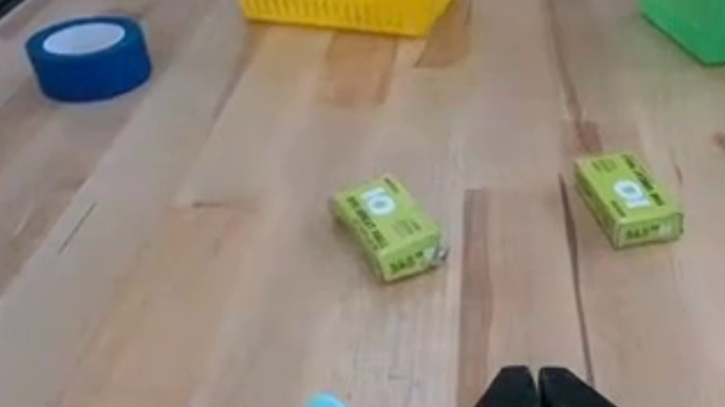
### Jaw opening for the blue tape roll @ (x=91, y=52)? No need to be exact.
About 59 mm, judging by the image.

